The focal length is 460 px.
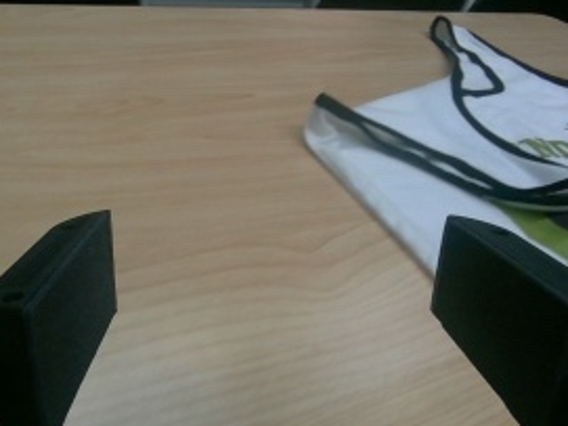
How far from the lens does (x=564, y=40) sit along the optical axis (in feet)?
2.052

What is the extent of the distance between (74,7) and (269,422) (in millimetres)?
425

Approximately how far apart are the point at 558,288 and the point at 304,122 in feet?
0.892

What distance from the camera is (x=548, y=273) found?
0.259 ft

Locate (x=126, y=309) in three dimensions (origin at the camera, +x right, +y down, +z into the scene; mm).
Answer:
(-66, 41, 186)

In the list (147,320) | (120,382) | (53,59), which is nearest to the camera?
(120,382)

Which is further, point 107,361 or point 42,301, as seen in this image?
point 107,361

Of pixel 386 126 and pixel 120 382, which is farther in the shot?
pixel 386 126

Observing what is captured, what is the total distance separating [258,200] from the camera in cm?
25.8

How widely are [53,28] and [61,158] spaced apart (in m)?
0.197

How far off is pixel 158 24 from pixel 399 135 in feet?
0.858

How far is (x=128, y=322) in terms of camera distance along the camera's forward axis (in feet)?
0.600

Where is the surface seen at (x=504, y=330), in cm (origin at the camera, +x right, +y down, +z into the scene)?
(3.8, 2.0, 8.4)

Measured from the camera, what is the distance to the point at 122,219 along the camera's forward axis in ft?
0.737

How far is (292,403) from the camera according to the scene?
0.173 metres

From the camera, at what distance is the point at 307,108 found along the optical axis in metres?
0.353

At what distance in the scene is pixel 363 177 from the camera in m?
0.287

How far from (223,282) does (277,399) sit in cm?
5.8

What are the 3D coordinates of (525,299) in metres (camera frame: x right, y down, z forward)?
(0.039, 0.014, 0.079)

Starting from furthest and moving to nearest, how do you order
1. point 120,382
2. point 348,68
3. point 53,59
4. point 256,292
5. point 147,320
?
point 348,68 > point 53,59 > point 256,292 > point 147,320 > point 120,382

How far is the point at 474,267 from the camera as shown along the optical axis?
0.303ft

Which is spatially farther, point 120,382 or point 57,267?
point 120,382

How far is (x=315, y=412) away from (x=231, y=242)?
0.090 metres
